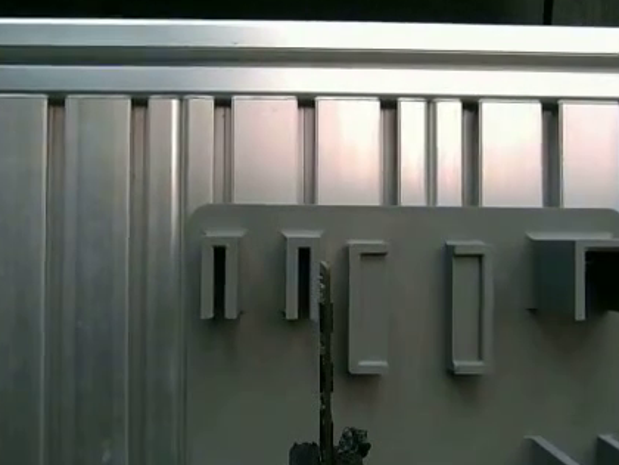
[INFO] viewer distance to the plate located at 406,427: 0.276 meters
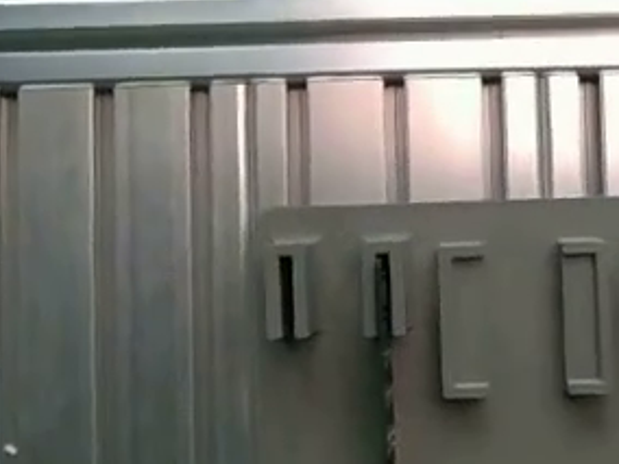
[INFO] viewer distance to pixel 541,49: 0.342 meters
